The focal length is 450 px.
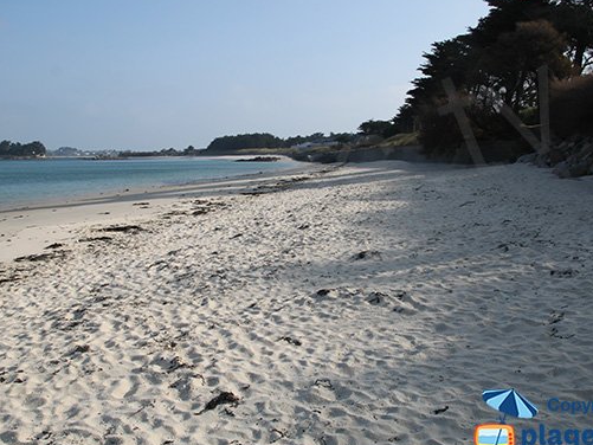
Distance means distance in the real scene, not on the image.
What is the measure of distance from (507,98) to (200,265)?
101 ft

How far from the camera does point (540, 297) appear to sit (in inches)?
219

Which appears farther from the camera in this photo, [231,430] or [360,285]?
[360,285]

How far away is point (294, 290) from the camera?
22.2ft

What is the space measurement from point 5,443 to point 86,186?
122 ft

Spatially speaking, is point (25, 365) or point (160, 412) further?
point (25, 365)

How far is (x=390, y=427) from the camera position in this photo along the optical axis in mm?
3425

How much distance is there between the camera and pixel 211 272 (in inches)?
316

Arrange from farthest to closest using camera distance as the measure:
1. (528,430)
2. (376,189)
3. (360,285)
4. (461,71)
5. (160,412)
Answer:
1. (461,71)
2. (376,189)
3. (360,285)
4. (160,412)
5. (528,430)

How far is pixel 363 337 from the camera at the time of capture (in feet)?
16.4

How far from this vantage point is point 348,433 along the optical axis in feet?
11.2

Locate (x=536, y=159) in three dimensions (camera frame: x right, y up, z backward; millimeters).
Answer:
(11374, 2999, -21349)

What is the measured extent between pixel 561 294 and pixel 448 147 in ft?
93.7

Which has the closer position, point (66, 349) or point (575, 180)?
point (66, 349)

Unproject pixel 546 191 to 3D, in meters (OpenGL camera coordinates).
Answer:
(7.44, 0.93, -13.44)

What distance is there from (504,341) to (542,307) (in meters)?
1.04

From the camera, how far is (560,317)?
494 cm

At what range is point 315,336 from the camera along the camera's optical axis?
203 inches

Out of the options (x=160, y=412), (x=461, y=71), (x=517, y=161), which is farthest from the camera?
(x=461, y=71)

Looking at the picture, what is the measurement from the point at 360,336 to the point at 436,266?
2.68 m

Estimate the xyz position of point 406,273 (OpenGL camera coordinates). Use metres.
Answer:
(1.72, -0.80, -7.01)

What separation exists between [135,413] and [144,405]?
0.13 meters

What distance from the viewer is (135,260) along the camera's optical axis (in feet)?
30.7
